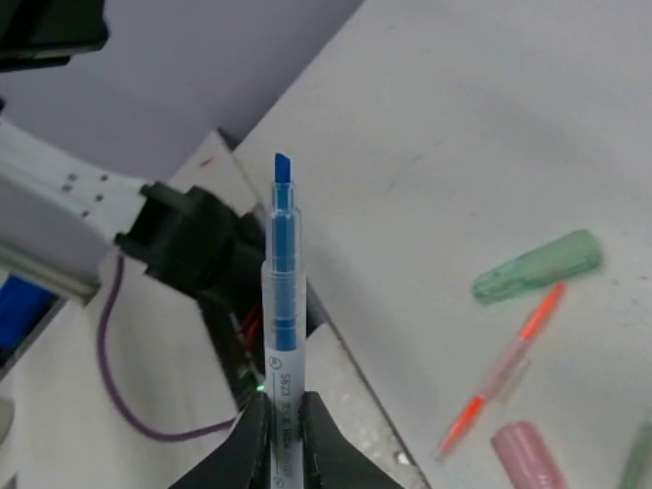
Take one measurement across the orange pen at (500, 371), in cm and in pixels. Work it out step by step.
Actual span ≈ 13.9 cm
Edge pixels: (441, 455), (563, 285)
Span in pixels = sqrt((563 - 441)^2 + (455 - 285)^2) = 209 px
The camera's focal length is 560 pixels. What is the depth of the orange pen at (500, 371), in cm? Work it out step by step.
Depth = focal length * actual span / span in pixels = 560 * 13.9 / 209 = 37.2 cm
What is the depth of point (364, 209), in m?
0.520
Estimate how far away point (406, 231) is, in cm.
47.5
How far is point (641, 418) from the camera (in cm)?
30.9
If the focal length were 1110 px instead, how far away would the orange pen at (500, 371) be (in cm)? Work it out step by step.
Depth = focal length * actual span / span in pixels = 1110 * 13.9 / 209 = 73.8 cm
